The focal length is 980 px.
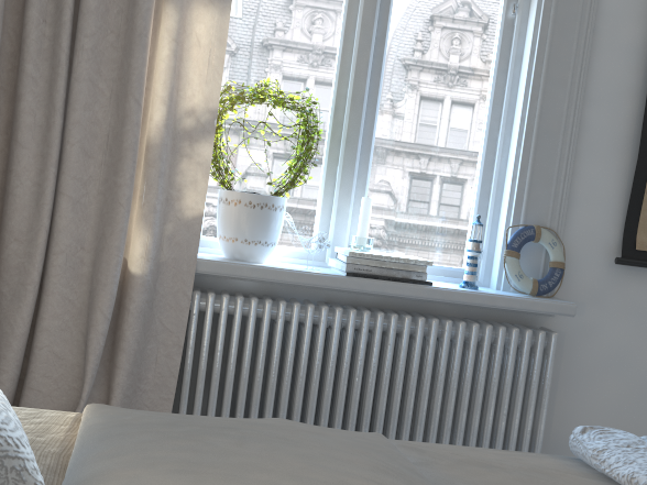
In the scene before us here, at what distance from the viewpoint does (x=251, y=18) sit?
3.14 meters

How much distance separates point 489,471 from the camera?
1629mm

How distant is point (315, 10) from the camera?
3.17 meters

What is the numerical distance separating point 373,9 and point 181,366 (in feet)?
4.23

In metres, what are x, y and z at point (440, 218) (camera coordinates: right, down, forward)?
(0.39, -0.08, 3.27)

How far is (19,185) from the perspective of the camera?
2.69 metres

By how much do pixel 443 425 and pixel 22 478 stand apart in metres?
2.05

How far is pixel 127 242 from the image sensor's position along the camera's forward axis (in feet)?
9.18

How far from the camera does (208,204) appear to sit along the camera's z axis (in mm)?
3156

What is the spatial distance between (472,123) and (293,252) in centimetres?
74

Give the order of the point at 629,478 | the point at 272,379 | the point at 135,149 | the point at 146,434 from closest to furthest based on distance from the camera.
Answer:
1. the point at 146,434
2. the point at 629,478
3. the point at 135,149
4. the point at 272,379

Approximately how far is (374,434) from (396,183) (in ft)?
5.20

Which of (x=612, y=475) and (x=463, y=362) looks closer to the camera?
(x=612, y=475)

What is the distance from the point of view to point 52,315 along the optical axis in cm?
270

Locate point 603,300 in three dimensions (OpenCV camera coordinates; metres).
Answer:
(0.92, 0.19, 3.23)

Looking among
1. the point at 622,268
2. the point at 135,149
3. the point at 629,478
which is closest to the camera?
the point at 629,478

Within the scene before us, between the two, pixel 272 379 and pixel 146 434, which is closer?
pixel 146 434

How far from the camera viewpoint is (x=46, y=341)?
106 inches

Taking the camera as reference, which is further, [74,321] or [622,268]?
[622,268]

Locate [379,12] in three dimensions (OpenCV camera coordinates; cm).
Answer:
(18, -74, 317)

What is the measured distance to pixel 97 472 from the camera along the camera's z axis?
1.21 metres

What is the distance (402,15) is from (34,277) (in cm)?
144

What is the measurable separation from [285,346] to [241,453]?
1728mm
